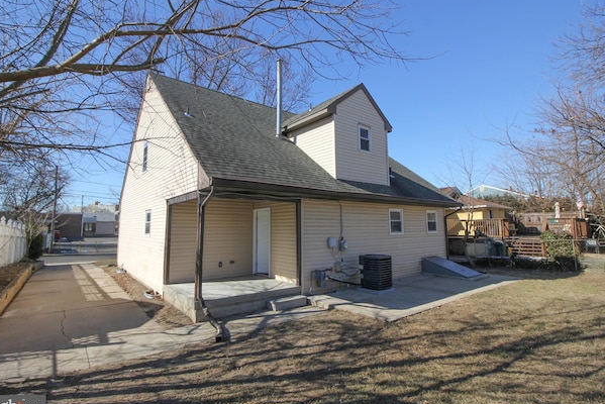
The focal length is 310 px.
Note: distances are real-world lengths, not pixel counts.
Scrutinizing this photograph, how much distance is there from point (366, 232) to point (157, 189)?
22.9ft

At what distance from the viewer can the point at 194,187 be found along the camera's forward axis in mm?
7322

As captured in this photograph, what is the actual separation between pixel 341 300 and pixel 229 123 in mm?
6493

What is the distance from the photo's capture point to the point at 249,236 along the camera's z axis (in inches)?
411

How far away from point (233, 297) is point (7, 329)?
4429 millimetres

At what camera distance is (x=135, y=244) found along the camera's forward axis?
482 inches

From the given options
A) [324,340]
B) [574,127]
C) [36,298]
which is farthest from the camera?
[36,298]

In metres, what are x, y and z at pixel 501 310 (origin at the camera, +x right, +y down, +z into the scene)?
(4.39, 2.40, 6.83)

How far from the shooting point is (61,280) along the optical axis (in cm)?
1245

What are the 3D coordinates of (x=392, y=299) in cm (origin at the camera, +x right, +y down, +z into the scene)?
(232, 251, 794)

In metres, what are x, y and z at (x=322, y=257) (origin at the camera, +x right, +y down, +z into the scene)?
(0.57, 1.55, 8.65)

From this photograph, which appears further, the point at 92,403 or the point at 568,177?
the point at 568,177

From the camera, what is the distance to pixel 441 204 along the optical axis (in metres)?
12.5

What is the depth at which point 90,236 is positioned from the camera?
55572 millimetres

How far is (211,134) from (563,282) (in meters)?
11.9

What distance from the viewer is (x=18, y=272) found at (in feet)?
39.4

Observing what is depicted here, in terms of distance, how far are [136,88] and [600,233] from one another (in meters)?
27.1

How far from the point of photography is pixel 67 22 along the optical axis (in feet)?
11.6

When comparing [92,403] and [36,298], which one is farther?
[36,298]

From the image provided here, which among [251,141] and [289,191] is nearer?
[289,191]

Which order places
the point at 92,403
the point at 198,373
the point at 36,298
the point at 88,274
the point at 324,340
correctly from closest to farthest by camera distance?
the point at 92,403, the point at 198,373, the point at 324,340, the point at 36,298, the point at 88,274

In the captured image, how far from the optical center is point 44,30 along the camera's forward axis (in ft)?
11.5

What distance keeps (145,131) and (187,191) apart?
5.74m
